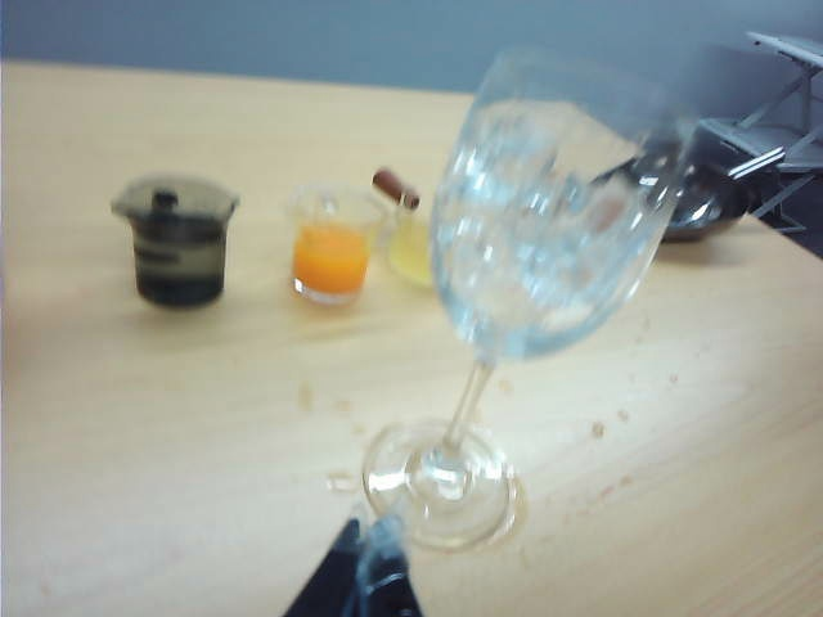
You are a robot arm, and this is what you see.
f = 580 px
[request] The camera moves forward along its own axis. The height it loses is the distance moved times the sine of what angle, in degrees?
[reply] 35
